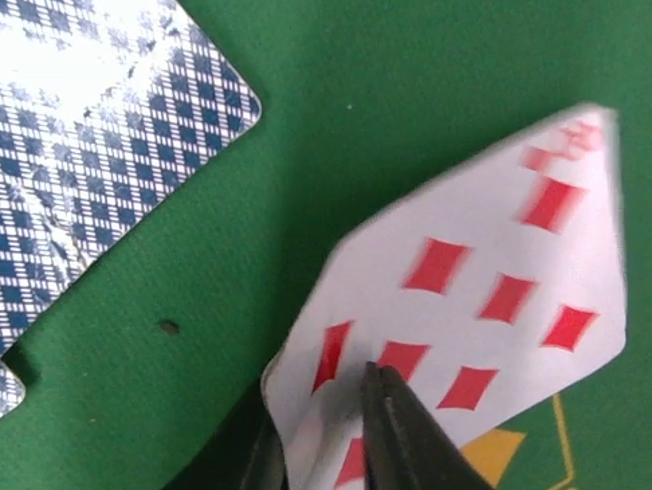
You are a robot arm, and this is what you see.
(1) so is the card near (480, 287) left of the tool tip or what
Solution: No.
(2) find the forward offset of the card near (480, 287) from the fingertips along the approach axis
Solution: 13 mm.
